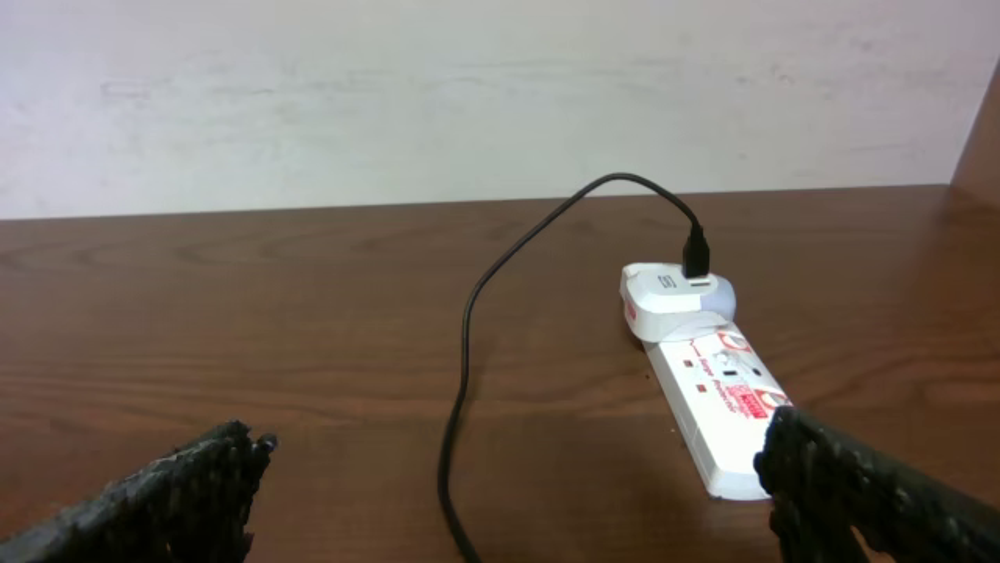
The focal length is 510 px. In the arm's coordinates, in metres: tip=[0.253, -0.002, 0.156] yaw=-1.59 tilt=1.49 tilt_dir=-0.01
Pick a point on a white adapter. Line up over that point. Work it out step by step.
White adapter: pixel (724, 391)
Going straight down, the gripper lands: below the picture
Offset right in the picture ≈ 0.128 m
Offset up in the picture ≈ 0.164 m
Picture right, in the arm's axes = (cos(yaw), sin(yaw)) = (cos(-1.59), sin(-1.59)) = (-0.019, -1.000)
Picture up, in the arm's axes = (-sin(yaw), cos(yaw)) = (1.000, -0.019)
Move = offset right × picture right + offset up × picture up = 0.128 × (-0.019, -1.000) + 0.164 × (1.000, -0.019) = (0.162, -0.131) m
New position = tip + move = (0.253, -0.002) + (0.162, -0.131) = (0.415, -0.133) m
Distance to move = √(0.162² + (-0.131)²) = 0.208 m
Lined up already (within 0.02 m)? 0.208 ≥ 0.02, so no
